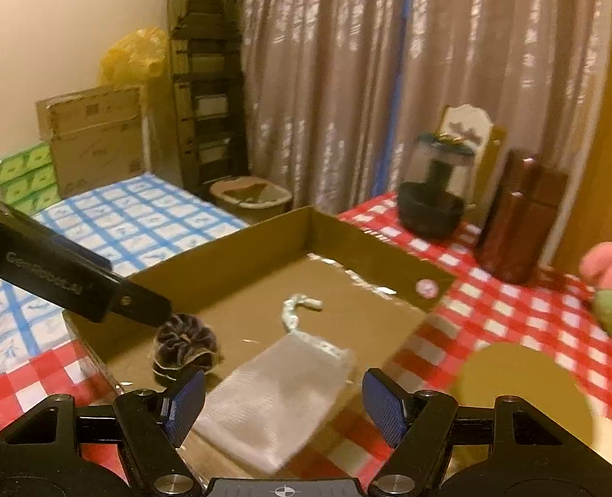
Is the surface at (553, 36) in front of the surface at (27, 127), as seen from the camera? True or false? true
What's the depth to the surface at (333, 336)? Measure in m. Measured from the camera, the surface at (333, 336) is 0.36 meters away.
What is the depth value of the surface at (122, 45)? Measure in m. The z-distance from the camera to the surface at (122, 45) is 1.47 meters.
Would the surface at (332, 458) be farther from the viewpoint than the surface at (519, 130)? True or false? false
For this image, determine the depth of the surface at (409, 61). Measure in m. In camera coordinates, the surface at (409, 61) has a depth of 1.44 meters.
